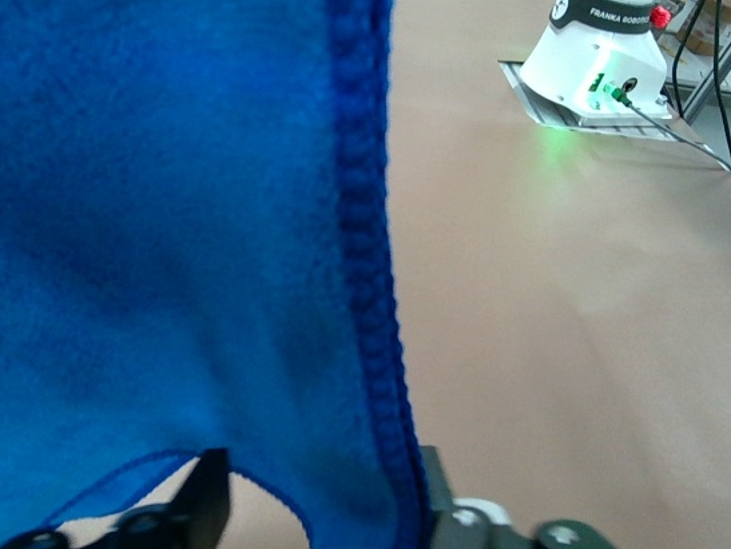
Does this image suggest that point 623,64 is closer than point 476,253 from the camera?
No

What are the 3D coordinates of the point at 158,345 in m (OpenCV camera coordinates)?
(-0.054, 0.018, 0.133)

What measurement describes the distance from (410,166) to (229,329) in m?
0.497

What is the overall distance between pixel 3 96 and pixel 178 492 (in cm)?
9.8

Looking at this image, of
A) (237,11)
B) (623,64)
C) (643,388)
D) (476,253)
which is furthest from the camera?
(623,64)

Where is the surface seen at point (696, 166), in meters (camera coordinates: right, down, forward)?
(0.455, -0.149, 0.715)

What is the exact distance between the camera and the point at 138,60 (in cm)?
8.8

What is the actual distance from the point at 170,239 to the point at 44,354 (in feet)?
0.204

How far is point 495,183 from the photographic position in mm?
597

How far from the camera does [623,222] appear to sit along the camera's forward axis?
0.589 m

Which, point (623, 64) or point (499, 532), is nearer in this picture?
point (499, 532)

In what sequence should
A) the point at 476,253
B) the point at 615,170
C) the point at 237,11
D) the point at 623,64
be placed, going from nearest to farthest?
the point at 237,11 → the point at 476,253 → the point at 615,170 → the point at 623,64

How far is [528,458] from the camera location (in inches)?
14.45

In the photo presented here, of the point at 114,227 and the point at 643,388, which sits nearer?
the point at 114,227

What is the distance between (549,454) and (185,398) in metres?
0.307

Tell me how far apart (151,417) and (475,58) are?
823 millimetres

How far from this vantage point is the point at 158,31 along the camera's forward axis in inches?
3.36

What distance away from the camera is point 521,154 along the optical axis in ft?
2.141

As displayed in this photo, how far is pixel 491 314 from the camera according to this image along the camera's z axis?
1.494ft

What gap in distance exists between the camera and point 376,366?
0.105m

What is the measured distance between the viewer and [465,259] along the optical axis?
0.499m

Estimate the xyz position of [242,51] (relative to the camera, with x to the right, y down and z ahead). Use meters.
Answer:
(-0.020, -0.037, 0.085)

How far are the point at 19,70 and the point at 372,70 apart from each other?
0.205ft
